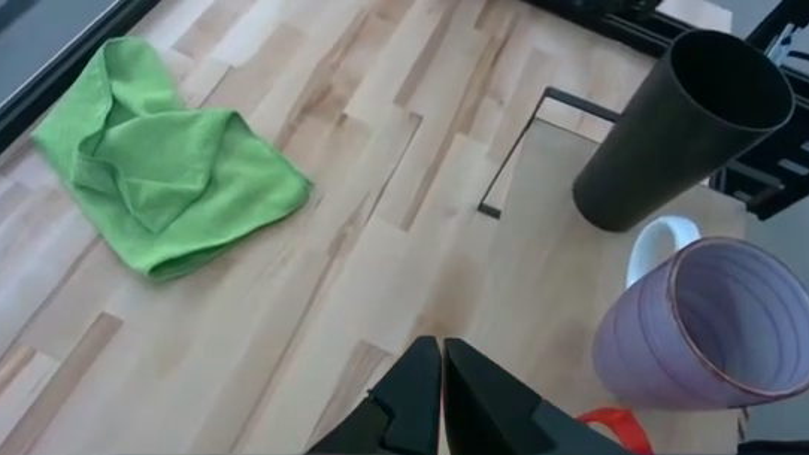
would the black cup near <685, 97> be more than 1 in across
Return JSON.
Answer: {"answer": true}
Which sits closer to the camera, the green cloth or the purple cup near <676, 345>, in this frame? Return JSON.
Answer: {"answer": "purple cup"}
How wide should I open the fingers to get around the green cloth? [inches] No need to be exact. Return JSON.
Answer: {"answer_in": 7}
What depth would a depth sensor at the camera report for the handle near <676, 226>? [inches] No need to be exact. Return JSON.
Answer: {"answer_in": 11}
